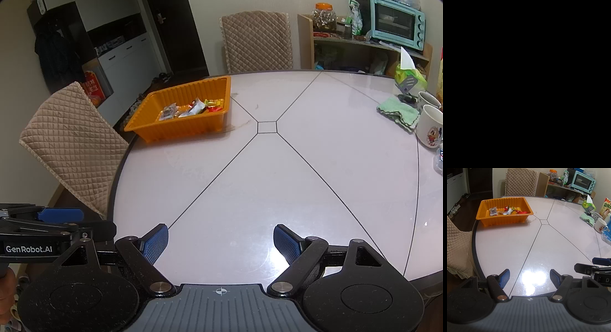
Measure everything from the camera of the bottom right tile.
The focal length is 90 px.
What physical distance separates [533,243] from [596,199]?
5.074 ft

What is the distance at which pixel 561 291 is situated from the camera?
0.068m

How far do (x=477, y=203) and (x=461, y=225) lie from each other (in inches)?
34.40

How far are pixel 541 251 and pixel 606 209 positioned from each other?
0.806 m

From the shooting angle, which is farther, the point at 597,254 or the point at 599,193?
the point at 599,193

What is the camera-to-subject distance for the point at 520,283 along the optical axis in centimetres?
29.9

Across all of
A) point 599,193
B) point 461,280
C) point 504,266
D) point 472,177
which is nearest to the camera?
point 504,266

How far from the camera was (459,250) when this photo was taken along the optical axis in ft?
2.231

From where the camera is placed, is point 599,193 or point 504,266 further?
point 599,193

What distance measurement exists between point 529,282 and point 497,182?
155.7cm

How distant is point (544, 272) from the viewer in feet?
1.103

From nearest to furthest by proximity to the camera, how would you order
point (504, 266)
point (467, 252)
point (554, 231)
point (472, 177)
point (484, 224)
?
point (504, 266)
point (484, 224)
point (554, 231)
point (467, 252)
point (472, 177)

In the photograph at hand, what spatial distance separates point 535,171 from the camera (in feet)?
3.114

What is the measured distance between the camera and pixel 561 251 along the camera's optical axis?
402 millimetres

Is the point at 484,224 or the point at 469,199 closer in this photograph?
the point at 484,224

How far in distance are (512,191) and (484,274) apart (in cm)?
125.0

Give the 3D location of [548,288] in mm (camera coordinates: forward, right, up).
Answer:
(301, 66, -132)

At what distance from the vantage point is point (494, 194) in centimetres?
134.1

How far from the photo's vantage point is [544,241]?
1.397ft

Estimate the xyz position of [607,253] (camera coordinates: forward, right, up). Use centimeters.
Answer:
(44.8, 50.2, -2.5)

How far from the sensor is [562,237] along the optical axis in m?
0.459

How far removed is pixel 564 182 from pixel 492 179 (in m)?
1.150

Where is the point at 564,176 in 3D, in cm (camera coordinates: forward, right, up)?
(108.2, 56.6, 118.7)
